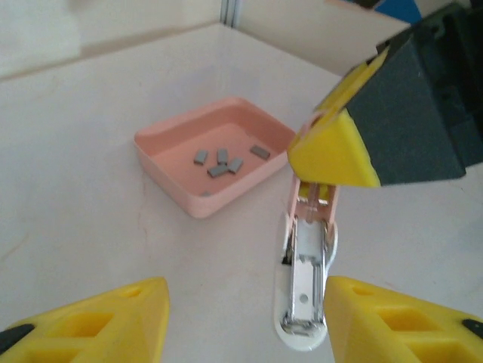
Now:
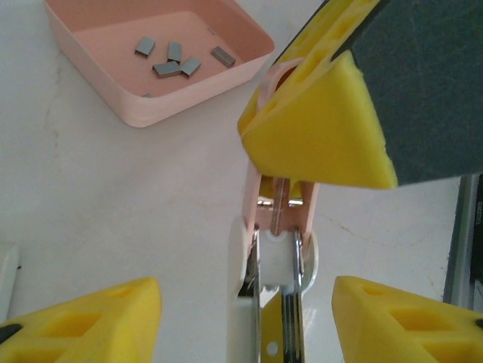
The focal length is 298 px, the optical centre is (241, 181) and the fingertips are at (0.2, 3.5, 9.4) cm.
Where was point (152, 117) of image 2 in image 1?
[211, 209]
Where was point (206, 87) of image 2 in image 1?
[249, 178]
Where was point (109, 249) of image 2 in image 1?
[186, 314]
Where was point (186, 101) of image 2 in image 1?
[235, 193]
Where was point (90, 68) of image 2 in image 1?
[165, 181]
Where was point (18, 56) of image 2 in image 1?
[118, 180]
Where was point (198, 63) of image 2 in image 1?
[240, 161]
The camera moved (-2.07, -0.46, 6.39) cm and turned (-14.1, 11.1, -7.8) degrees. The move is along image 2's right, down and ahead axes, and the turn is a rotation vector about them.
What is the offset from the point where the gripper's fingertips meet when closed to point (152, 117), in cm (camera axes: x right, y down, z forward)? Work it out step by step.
Match in image 1: (211, 209)
Lens distortion: small
Without the rotation = (211, 209) rotated by (14.1, -11.1, 7.8) degrees = (151, 126)
Disparity in y = 126 - 117 = 9 px, too small to triangulate
Estimated depth: about 24.1 cm
Right of the camera = (x - centre x) * depth / focal length = (152 - 241) * 24.1 / 298 = -7.2 cm
Down from the camera = (y - centre y) * depth / focal length = (117 - 181) * 24.1 / 298 = -5.2 cm
Offset = (right, down, depth) - fingertips = (-7.2, -5.2, 24.1) - (0.2, 3.5, 9.4) = (-7.4, -8.7, 14.7) cm
Between the fingers? no
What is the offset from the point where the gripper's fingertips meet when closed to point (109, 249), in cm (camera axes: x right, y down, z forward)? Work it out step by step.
Match in image 1: (186, 314)
Lens distortion: small
Without the rotation = (186, 314) rotated by (14.1, -11.1, 7.8) degrees = (117, 226)
Disparity in y = 226 - 249 = -23 px
Pixels from centre = 226 - 181 = 45 px
Depth = (focal length * move down - pixels from centre * move ahead) / disparity = (298 * (-0.46) - 45 * 6.39) / (-23) = (-137.08 - 287.55) / (-23) = -424.63 / (-23) = 18.5 cm
Right of the camera = (x - centre x) * depth / focal length = (109 - 241) * 18.5 / 298 = -8.2 cm
Down from the camera = (y - centre y) * depth / focal length = (249 - 181) * 18.5 / 298 = 4.2 cm
Offset = (right, down, depth) - fingertips = (-8.2, 4.2, 18.5) - (0.2, 3.5, 9.4) = (-8.4, 0.7, 9.1) cm
Between the fingers? no
